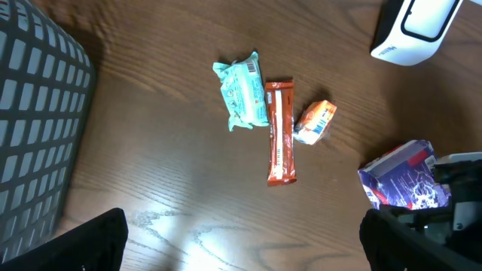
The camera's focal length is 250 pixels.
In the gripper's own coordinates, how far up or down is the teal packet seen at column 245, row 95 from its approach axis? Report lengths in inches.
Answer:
down: 1.6 in
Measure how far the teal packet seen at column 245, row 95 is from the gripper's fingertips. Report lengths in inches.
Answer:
~12.2 in
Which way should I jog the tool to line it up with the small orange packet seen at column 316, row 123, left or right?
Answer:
right
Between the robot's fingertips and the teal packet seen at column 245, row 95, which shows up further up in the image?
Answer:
the teal packet seen at column 245, row 95
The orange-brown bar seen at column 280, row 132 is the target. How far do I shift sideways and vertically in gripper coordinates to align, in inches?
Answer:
right: 2.5 in / down: 4.1 in
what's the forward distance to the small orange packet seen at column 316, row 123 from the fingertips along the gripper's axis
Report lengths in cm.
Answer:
~28.8 cm
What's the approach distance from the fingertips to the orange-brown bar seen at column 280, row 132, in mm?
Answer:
~305 mm
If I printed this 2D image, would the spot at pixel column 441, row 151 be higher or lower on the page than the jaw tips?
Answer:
higher
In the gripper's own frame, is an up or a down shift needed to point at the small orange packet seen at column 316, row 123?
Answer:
down
